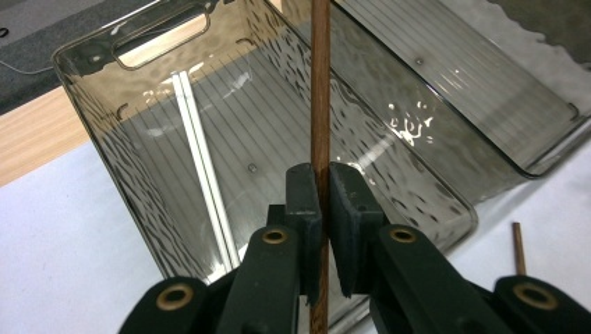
> From where the camera stands, is the spot at (74, 27) or the spot at (218, 185) closer?
The spot at (218, 185), by the look of it.
> Of the spot at (379, 156) and the spot at (131, 49), which one is farther from the camera?
The spot at (131, 49) sits farther back.
> Estimate how far from the lens the spot at (372, 272) is.
Approximately 2.9 inches.
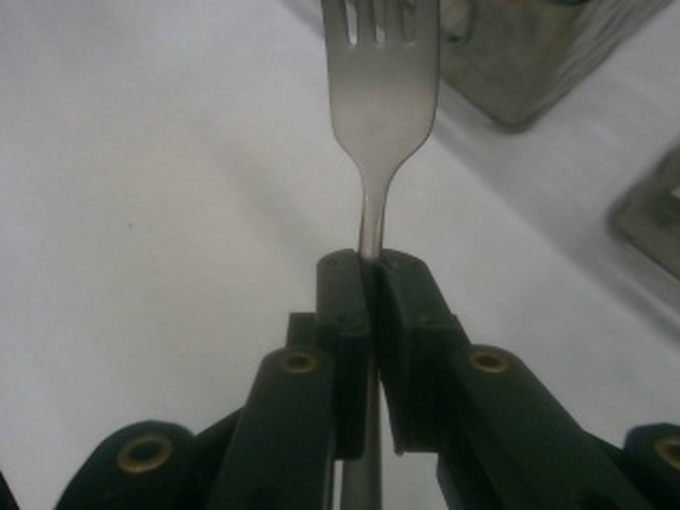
> From where the camera stands, is the spot at (13, 49) or the spot at (64, 351) closer?
The spot at (64, 351), by the look of it.
> Of the spot at (315, 43) and the spot at (402, 132), which one is farther from the camera?
The spot at (315, 43) sits farther back.
> Estimate how far from the lens the spot at (489, 317) is.
Approximately 7.4 inches.
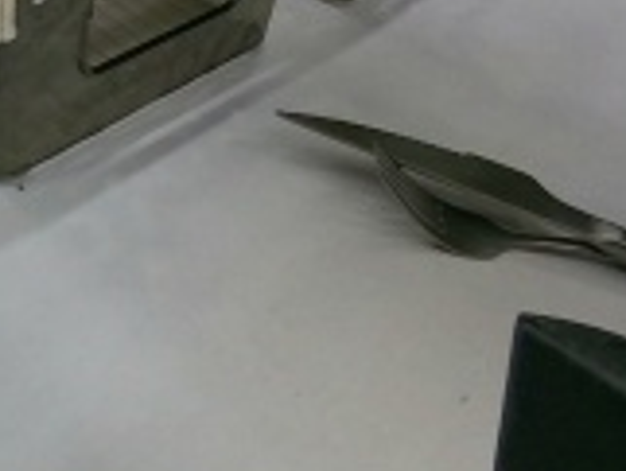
> From where the camera stands, is the spot at (468, 363) or the spot at (332, 107) closer?
The spot at (468, 363), by the look of it.
> Of the spot at (106, 469) and the spot at (281, 367), which one is farther from the camera?
The spot at (281, 367) sits farther back.
> Estimate how far from the lens the spot at (351, 118) is.
Approximately 14.1 inches.
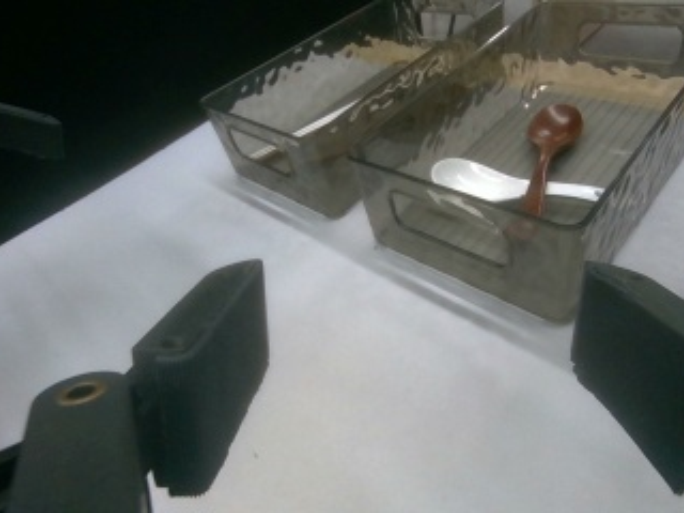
> From where the camera stands, is the spot at (424, 33) or the spot at (449, 122) closer?
The spot at (449, 122), by the look of it.
> Of the spot at (482, 169) and the spot at (221, 172), which one is farther from the camera?
The spot at (221, 172) sits farther back.
> Estimate how far from the lens the spot at (358, 351) is.
Approximately 11.0 inches.
